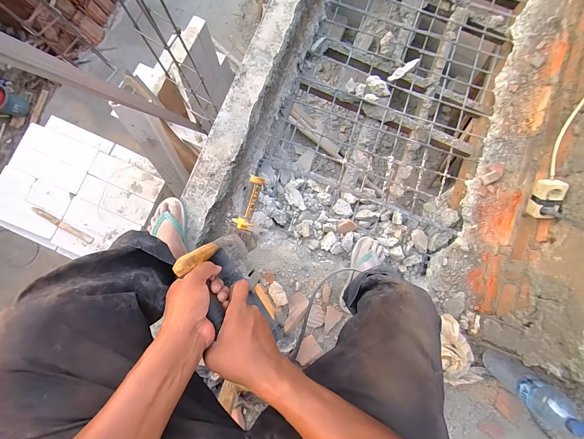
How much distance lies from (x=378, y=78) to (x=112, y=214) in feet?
6.77

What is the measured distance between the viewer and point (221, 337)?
1.247 feet

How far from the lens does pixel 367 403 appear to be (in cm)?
37.9

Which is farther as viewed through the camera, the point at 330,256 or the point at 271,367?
the point at 330,256

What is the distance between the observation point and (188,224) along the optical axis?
83.1 cm

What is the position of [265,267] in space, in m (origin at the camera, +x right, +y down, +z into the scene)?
(-0.094, 0.169, 0.938)

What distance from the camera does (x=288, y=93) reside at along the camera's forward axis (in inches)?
42.07

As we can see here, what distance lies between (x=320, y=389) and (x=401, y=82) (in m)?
1.20

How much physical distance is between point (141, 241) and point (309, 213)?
0.58 m

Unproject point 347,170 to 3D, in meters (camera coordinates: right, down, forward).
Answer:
(0.240, -0.209, 1.146)

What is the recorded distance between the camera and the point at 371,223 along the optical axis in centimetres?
100.7

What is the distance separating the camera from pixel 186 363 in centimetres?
33.6

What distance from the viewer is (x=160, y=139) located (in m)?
1.72

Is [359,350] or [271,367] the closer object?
[271,367]

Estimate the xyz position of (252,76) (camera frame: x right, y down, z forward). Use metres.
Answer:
(-0.136, -0.488, 0.911)

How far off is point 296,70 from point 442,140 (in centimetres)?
68.1

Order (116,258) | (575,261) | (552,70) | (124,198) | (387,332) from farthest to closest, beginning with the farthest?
(124,198) > (552,70) > (575,261) > (116,258) > (387,332)

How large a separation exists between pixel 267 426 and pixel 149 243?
0.44 meters

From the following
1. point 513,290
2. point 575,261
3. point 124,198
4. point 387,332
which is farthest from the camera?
point 124,198

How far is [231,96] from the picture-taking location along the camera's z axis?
903mm

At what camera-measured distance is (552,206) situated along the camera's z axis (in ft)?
2.43

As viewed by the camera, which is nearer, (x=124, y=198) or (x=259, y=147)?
(x=259, y=147)

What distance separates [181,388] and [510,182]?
117.2 cm
